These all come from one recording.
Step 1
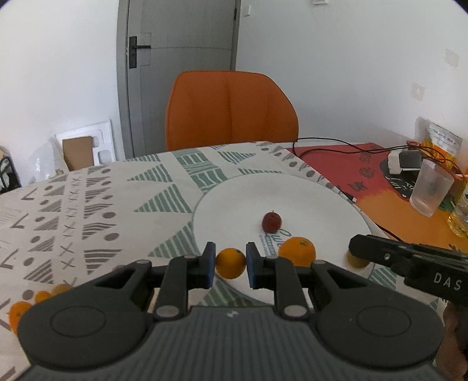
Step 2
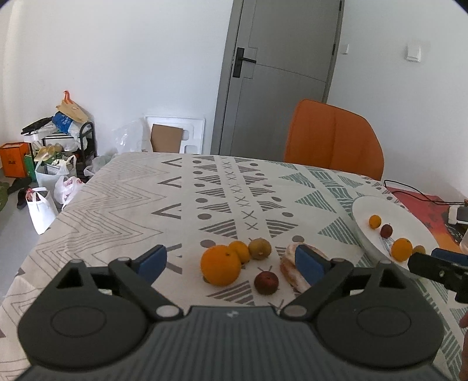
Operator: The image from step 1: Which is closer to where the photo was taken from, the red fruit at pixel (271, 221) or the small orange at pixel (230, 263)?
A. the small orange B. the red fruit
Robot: A
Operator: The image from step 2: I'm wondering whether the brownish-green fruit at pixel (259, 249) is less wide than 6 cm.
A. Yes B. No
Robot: A
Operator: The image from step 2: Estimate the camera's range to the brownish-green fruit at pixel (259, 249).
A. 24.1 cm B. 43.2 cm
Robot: A
